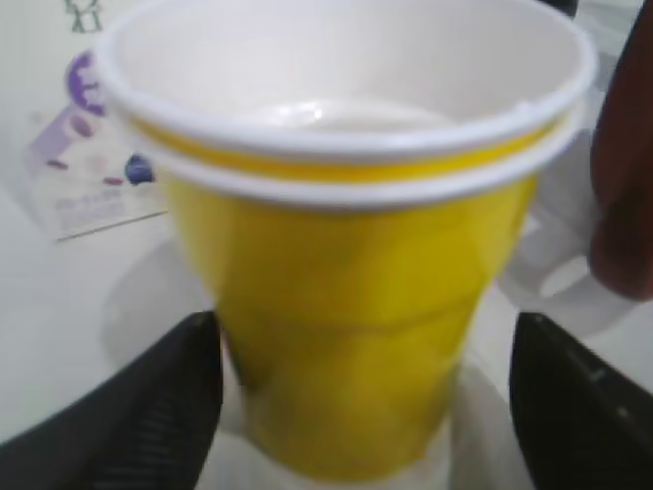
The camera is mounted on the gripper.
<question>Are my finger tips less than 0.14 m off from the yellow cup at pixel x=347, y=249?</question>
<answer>Yep.</answer>
